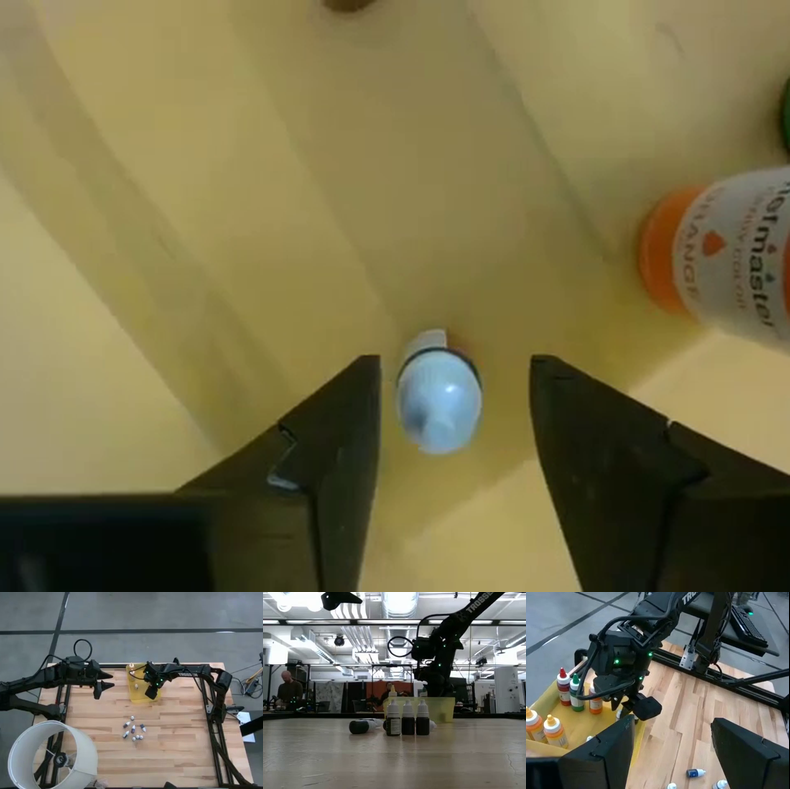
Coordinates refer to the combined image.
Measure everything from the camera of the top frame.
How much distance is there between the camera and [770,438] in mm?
137

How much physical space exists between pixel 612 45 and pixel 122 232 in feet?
0.443

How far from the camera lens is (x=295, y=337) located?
144 millimetres

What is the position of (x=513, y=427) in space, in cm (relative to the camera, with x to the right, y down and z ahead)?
(3.2, 3.5, 14.2)

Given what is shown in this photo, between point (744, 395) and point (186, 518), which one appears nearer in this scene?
point (186, 518)

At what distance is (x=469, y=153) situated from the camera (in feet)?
0.443

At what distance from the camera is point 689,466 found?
63 millimetres

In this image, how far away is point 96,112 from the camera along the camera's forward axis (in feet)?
0.464

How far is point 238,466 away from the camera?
0.208 ft

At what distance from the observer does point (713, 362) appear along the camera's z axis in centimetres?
13.6

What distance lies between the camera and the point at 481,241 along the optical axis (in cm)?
13.7

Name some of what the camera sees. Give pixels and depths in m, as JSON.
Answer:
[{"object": "small bottle", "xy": [439, 391], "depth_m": 0.100}]

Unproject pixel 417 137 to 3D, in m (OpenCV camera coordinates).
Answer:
(0.006, -0.040, 0.136)

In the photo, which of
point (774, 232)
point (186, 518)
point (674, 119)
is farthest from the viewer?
point (674, 119)

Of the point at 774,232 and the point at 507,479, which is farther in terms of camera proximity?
the point at 507,479

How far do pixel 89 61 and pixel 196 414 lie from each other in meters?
0.097

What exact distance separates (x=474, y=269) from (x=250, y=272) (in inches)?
2.32

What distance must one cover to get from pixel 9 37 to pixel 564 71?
144 millimetres
